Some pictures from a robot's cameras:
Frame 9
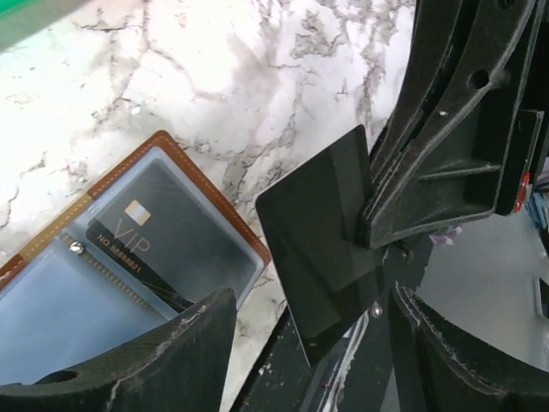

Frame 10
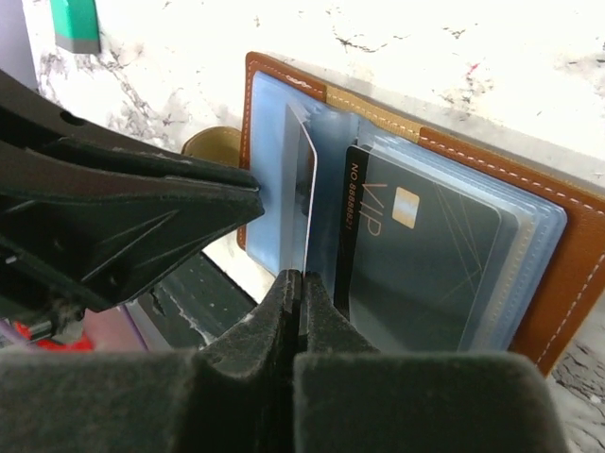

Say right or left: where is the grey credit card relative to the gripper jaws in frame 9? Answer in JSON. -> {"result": "left"}
